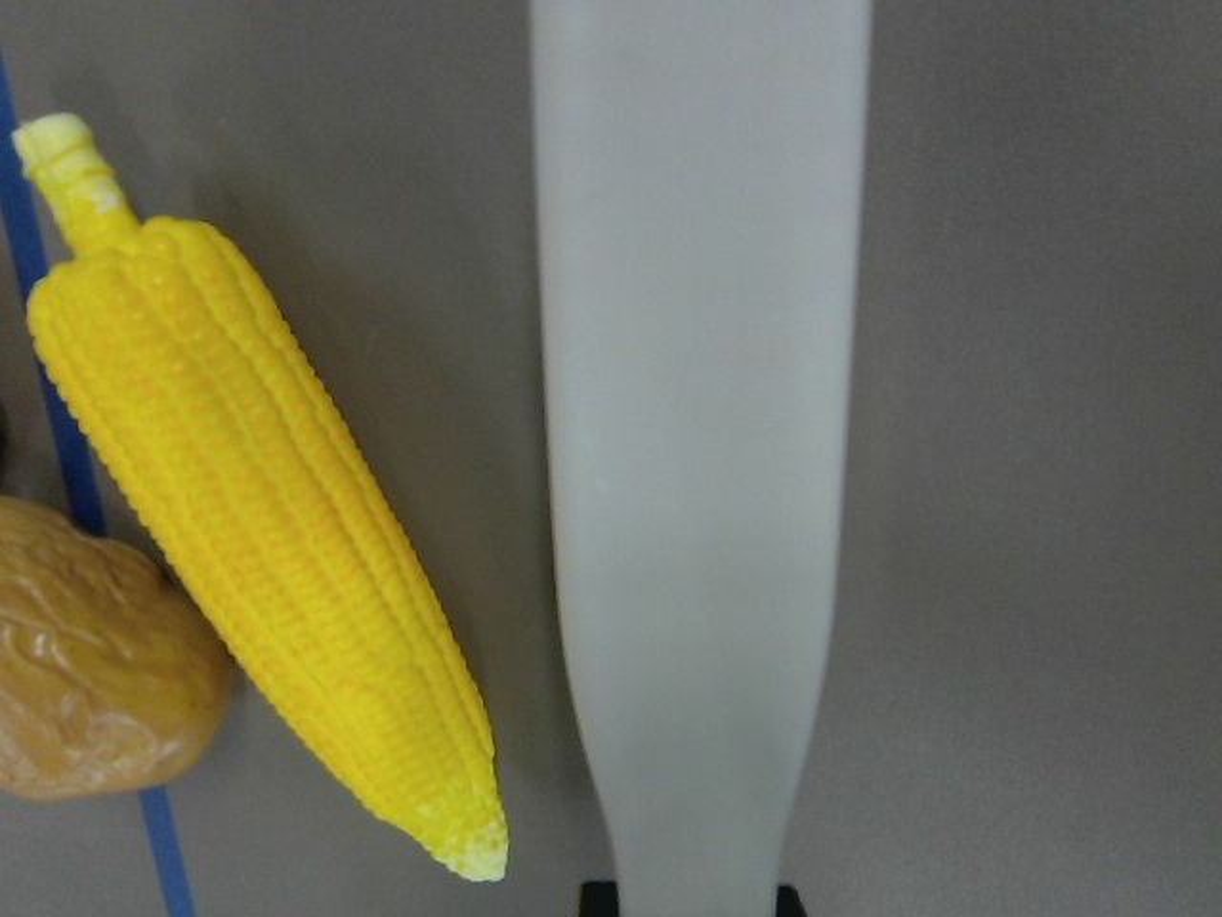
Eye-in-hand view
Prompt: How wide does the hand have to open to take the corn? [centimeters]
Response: Roughly 4.8 cm.

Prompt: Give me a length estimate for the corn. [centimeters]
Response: 21.1 cm end to end.

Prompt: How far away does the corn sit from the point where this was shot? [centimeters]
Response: Roughly 19.4 cm from the viewpoint.

